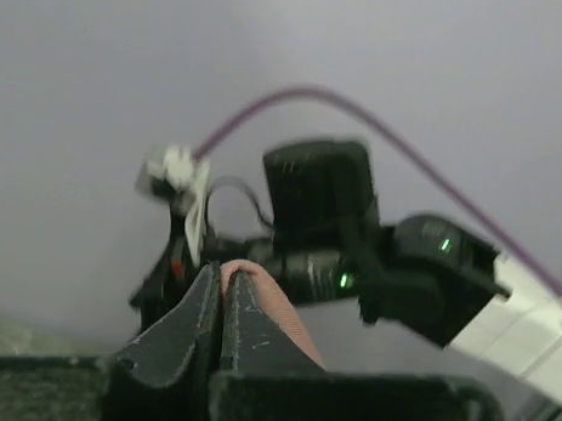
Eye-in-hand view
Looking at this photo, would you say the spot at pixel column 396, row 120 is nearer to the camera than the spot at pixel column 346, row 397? no
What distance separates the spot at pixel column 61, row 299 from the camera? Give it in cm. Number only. 73.9
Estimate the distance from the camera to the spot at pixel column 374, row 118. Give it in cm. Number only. 56.2
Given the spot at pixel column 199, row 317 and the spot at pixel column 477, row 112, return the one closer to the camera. spot at pixel column 199, row 317
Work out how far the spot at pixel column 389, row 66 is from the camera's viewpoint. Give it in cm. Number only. 53.5
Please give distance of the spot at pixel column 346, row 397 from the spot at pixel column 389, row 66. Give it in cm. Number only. 54.3
